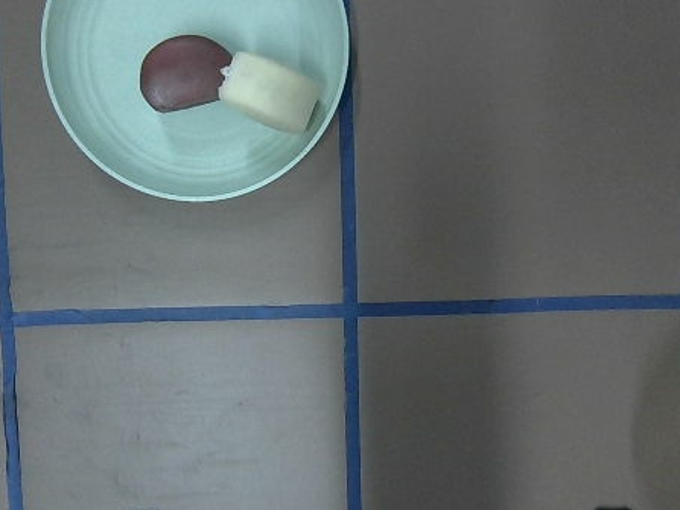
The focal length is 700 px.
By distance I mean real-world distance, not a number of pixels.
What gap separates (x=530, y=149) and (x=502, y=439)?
0.202 meters

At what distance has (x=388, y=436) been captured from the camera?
494 millimetres

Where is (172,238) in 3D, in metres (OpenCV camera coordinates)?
(-0.116, -0.012, 0.484)

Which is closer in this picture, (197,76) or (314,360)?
(197,76)

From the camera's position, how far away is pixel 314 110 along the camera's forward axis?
0.469 m

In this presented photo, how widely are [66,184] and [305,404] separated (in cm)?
22.5

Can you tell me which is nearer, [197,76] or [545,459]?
[197,76]

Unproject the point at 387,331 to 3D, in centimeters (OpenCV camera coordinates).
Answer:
(3.3, 5.3, 49.0)

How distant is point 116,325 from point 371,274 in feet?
0.596

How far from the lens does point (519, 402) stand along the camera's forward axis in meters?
0.494

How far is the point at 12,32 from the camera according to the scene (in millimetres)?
475

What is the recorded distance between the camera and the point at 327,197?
485 millimetres

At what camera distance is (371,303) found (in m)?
0.489

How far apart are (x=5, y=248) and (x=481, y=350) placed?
339mm

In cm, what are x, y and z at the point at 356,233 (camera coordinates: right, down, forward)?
(1.1, -1.5, 48.7)

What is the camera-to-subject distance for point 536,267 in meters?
0.490

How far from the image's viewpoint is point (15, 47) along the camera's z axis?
475mm

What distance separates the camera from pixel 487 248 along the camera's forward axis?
0.489 metres

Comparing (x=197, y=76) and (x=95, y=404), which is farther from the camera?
(x=95, y=404)

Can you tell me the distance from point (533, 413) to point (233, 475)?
0.215 m

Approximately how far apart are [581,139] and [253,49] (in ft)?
0.759
